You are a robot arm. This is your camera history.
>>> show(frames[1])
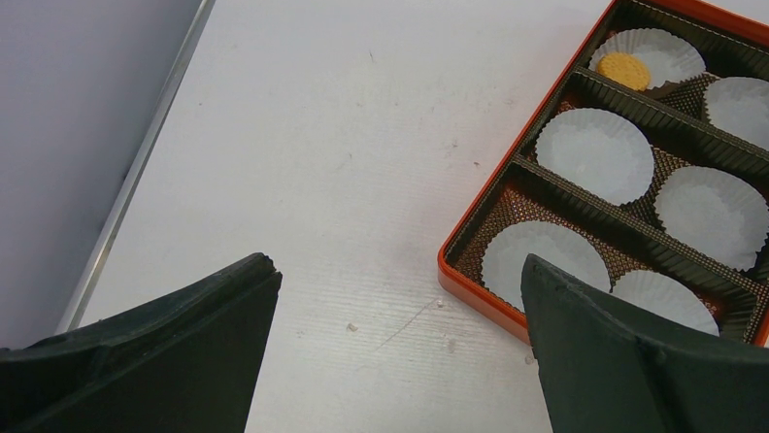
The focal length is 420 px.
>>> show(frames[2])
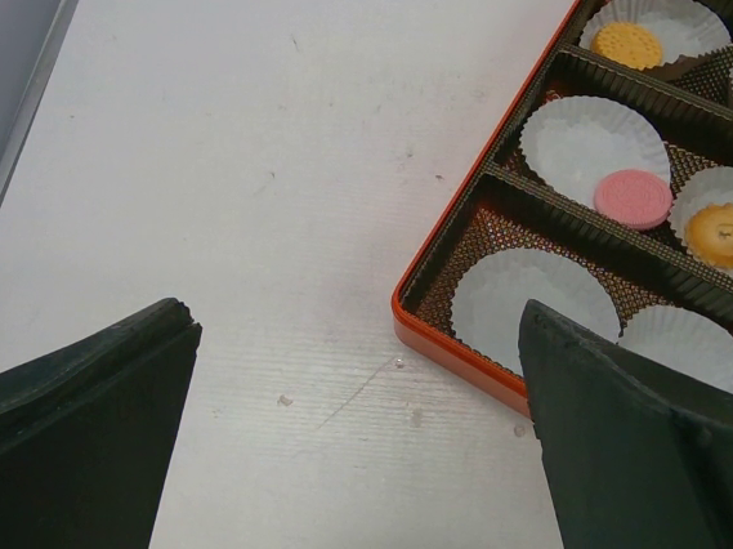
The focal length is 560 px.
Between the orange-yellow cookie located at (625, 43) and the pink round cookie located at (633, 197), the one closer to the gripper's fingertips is the pink round cookie.
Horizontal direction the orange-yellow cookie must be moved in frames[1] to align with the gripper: left.
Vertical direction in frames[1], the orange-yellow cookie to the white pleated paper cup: down.
